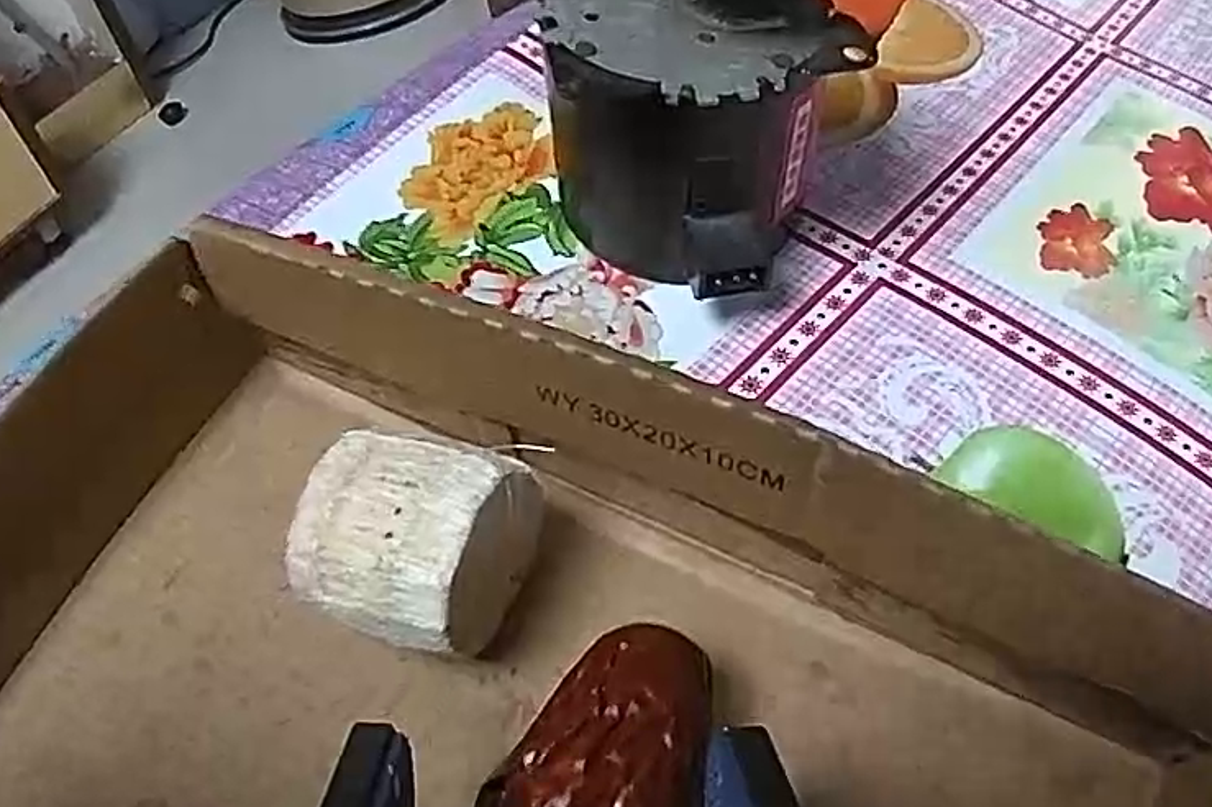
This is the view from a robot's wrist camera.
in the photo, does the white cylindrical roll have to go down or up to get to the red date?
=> down
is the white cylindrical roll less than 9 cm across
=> Yep.
